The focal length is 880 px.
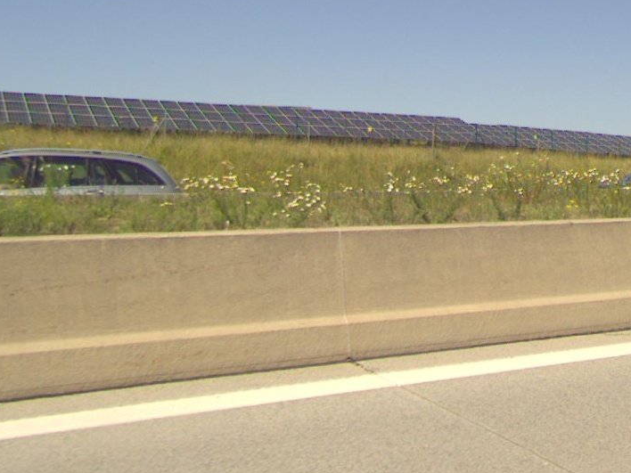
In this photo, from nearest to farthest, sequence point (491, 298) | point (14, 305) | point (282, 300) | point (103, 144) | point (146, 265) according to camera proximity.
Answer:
1. point (14, 305)
2. point (146, 265)
3. point (282, 300)
4. point (491, 298)
5. point (103, 144)

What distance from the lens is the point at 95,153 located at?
97.6 ft

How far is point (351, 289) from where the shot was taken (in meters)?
6.42

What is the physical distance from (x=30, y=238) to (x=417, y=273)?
8.97 feet

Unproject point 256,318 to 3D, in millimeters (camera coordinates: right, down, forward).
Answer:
(-386, 529, 6148)

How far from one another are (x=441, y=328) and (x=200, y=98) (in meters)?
49.3

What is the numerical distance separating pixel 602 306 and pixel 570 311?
0.35m

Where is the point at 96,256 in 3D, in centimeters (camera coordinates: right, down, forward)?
(-134, 11, 575)

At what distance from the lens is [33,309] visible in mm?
5593

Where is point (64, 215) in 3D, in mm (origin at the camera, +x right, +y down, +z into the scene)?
(-1874, -169, 6957)

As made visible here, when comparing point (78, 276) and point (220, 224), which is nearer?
point (78, 276)

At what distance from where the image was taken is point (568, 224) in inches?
287

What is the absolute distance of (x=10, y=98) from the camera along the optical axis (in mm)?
49014

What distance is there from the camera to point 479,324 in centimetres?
677

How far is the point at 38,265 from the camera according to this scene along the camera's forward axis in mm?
5650

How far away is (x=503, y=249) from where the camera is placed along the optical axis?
7.01 m

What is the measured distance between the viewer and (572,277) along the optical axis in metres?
7.26

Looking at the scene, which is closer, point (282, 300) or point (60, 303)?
point (60, 303)

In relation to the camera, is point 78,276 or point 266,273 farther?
point 266,273

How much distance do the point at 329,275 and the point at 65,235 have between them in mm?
1797

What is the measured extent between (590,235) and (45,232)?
4.35m

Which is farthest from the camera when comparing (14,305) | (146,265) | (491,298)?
(491,298)

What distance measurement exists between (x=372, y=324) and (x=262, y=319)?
2.77 feet
